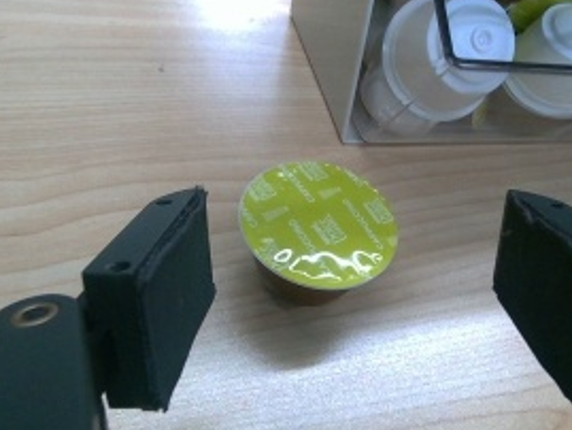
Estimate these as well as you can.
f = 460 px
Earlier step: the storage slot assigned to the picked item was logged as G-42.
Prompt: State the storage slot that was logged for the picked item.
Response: Slot G-42

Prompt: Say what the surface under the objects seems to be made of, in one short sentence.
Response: It seems to be made of light wood or a wood-look laminate.

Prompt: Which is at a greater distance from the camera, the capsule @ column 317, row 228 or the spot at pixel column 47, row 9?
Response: The spot at pixel column 47, row 9.

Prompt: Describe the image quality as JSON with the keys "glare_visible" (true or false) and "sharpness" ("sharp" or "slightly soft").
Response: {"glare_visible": true, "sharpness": "slightly soft"}

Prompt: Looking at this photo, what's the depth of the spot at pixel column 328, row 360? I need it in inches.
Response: The depth is 6.2 in.

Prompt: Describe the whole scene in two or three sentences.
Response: A capsule with a shiny yellow-green lid sits on a light wood-grain surface between two dark gripper fingers. At the top right, a container with a clear front holds white capsules and something yellow-green.

